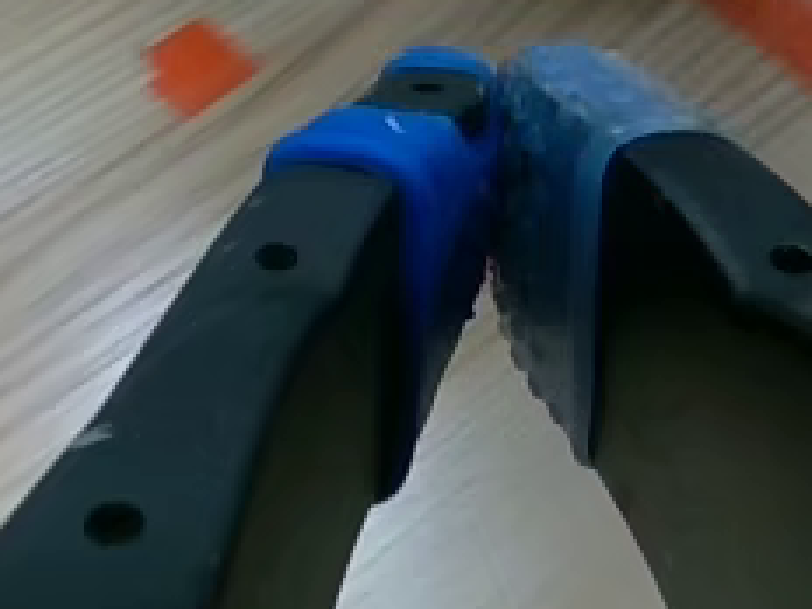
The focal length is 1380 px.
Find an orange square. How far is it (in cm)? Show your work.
Pixel: (194, 64)
Endpoints: (152, 94), (233, 40)
Span in the image = sqrt((233 - 152)^2 + (94 - 40)^2) = 97 px
Real span ≈ 2.0 cm
Distance from the camera = focal length * real span / span in the image = 1380 * 2.0 / 97 = 28.5 cm
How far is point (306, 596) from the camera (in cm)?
8.9
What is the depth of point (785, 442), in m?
0.085
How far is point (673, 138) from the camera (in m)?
0.108
